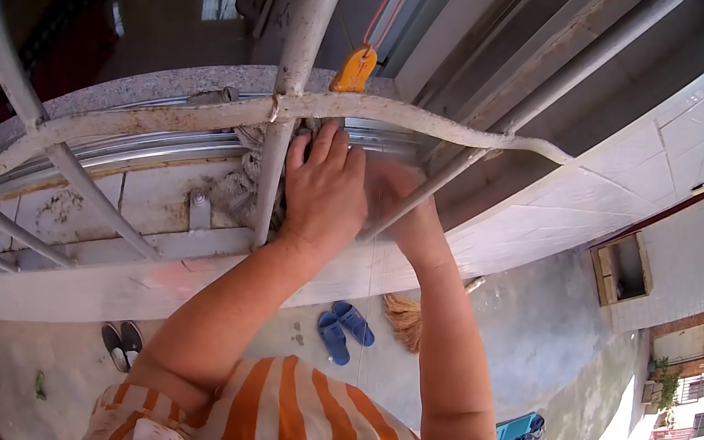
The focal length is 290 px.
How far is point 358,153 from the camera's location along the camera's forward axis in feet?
0.972

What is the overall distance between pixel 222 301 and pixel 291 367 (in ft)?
0.646

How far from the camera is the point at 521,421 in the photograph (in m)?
1.446

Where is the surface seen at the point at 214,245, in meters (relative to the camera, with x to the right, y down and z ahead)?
(-0.142, 0.024, 0.270)

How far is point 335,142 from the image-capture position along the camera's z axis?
0.294 meters

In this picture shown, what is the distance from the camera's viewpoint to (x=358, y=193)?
10.93 inches

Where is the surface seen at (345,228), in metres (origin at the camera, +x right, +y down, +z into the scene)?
(-0.006, 0.008, 0.277)

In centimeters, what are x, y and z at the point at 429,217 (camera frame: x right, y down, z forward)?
(8.1, -0.3, 29.0)

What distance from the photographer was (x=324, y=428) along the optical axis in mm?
190

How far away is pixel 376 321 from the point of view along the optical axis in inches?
52.63

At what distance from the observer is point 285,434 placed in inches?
6.25

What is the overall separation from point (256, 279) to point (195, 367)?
0.340ft

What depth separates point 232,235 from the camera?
28.0cm

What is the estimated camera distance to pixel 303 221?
0.885 feet
